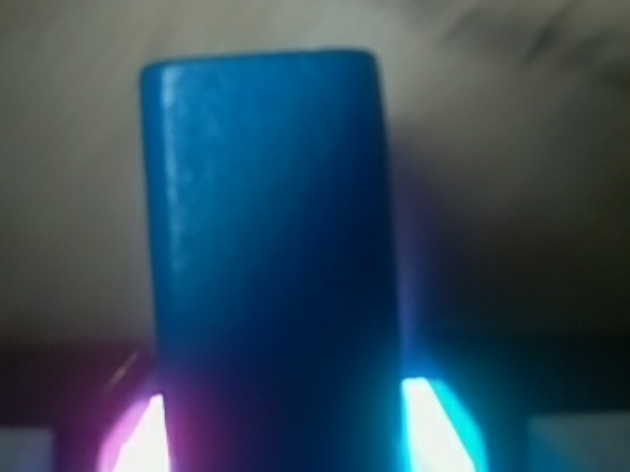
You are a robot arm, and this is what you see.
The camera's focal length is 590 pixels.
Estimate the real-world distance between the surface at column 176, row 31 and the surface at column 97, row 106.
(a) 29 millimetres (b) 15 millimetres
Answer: b
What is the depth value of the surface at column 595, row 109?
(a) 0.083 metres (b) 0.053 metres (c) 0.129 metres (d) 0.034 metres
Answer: a
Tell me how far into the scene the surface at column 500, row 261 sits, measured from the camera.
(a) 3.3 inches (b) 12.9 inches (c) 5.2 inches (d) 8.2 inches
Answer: a
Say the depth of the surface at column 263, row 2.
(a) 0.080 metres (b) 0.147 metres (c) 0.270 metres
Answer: a
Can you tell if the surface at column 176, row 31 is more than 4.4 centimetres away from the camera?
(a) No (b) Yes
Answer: b
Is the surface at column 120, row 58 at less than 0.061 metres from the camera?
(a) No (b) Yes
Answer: a
